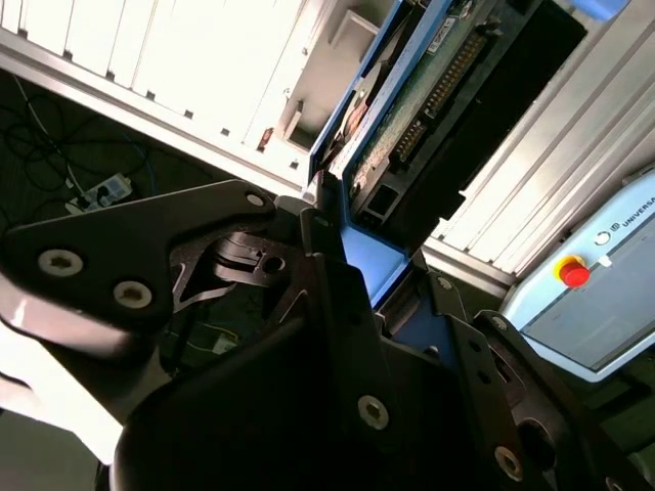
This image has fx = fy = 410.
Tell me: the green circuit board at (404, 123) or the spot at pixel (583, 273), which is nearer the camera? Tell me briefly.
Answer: Pretty sure it's the green circuit board at (404, 123).
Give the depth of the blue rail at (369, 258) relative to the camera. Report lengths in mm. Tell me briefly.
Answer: Maybe 132mm.
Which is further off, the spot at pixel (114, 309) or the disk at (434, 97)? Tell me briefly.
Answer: The disk at (434, 97) is further.
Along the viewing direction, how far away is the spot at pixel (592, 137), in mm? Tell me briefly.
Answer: Roughly 436mm from the viewpoint.
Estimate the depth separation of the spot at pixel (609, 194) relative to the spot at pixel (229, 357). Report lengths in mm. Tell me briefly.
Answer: Just about 395mm.
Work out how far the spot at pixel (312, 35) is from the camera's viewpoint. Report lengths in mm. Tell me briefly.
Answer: Depth: 378mm.
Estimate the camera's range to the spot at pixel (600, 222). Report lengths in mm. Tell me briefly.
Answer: Estimated at 450mm.
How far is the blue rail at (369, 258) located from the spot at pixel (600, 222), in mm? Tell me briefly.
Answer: I'd say 434mm.
